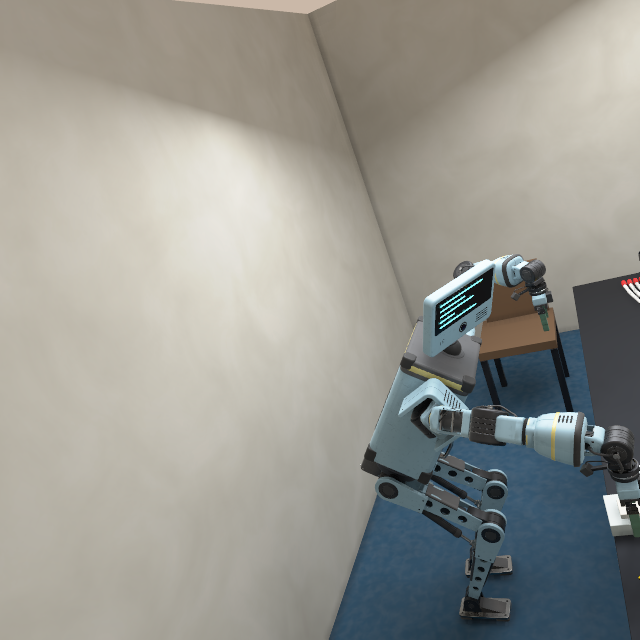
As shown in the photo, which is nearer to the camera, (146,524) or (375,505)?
(146,524)

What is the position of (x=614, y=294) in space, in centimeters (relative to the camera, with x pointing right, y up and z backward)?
(139.6, 12.1, -281.8)

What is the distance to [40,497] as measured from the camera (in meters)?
1.429

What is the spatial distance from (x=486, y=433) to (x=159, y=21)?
196.1 centimetres

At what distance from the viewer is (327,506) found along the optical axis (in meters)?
2.740

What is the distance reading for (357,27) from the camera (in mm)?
3850

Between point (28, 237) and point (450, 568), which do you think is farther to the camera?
point (450, 568)

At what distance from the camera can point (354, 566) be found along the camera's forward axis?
2844mm

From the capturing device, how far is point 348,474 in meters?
3.015

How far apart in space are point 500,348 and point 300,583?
5.553ft

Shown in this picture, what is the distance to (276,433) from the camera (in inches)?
97.15

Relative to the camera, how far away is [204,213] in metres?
2.323

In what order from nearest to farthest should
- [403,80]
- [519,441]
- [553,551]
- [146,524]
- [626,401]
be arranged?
[519,441], [146,524], [626,401], [553,551], [403,80]

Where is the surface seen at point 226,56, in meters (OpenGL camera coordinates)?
(-0.434, 1.223, -2.759)

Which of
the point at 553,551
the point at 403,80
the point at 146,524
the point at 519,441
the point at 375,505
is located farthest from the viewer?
the point at 403,80

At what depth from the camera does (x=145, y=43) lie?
86.71 inches

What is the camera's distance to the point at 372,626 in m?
2.484

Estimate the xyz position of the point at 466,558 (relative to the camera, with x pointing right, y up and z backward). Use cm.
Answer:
(65.1, -105.9, -264.2)

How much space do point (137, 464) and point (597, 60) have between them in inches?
135.12

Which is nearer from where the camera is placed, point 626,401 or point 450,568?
point 626,401

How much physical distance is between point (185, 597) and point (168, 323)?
0.855m

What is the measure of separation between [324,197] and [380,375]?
1.152m

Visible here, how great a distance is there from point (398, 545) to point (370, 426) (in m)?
0.729
